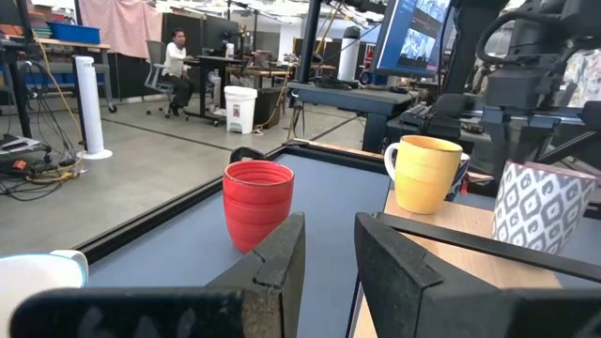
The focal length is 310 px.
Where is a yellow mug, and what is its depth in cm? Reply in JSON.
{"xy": [428, 155], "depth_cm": 41.5}
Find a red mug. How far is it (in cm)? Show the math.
Pixel: (245, 209)
Edges: (223, 197), (290, 206)
Size in the image = sqrt((290 - 223)^2 + (206 - 197)^2) = 68 px
Real size ≈ 8.4 cm
Distance from the camera = focal length * real size / size in the image = 310 * 8.4 / 68 = 38.3 cm
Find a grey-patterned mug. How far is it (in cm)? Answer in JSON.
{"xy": [546, 192], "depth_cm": 31.6}
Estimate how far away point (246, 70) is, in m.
3.810
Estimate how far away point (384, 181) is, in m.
0.687
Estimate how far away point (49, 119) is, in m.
3.324
